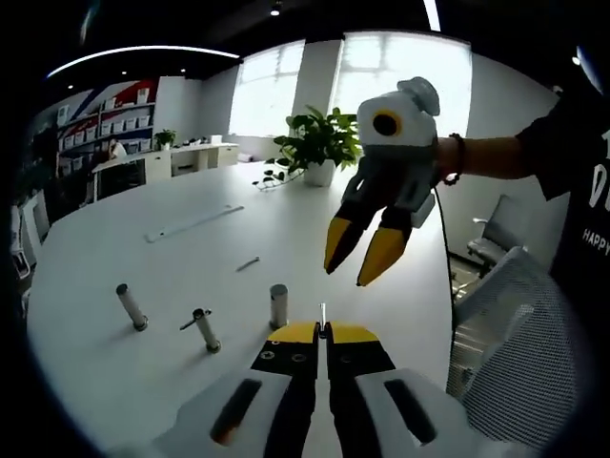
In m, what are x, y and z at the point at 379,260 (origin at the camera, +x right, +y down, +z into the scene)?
(0.045, 0.021, 0.142)

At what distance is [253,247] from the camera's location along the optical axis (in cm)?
38.7

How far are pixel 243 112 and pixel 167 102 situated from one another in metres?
2.30

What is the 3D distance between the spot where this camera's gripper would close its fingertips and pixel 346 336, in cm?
3.1

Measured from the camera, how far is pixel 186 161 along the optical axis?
3.48m

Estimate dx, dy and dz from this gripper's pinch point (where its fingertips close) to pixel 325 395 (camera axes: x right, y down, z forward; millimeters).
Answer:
(5, 109, 42)

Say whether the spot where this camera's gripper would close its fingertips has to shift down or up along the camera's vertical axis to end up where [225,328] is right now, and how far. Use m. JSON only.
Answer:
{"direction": "down", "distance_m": 0.062}

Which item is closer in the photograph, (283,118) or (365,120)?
(365,120)

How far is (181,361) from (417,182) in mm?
309

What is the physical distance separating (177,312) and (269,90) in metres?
3.86

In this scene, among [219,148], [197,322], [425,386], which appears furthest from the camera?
[219,148]

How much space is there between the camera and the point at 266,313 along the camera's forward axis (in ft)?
0.82

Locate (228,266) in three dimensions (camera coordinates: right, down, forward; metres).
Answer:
(-0.154, 0.060, 0.321)

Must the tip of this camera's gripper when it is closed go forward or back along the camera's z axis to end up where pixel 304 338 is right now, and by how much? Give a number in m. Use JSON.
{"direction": "back", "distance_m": 0.027}

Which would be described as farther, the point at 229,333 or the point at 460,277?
the point at 460,277

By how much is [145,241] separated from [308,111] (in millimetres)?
2840

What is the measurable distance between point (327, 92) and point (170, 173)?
7.998ft

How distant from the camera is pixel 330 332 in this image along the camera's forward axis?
97 mm

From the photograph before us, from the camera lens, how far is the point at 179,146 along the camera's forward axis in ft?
8.58

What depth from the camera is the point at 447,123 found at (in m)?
1.75

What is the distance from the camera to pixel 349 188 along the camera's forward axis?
198 millimetres

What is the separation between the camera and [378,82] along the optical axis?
1997 millimetres

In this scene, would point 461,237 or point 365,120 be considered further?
point 461,237

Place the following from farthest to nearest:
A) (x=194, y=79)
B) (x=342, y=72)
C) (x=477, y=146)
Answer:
1. (x=194, y=79)
2. (x=342, y=72)
3. (x=477, y=146)

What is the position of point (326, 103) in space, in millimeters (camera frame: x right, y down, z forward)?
(121, -1765, 2370)

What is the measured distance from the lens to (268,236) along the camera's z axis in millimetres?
436

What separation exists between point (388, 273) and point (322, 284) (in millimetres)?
139
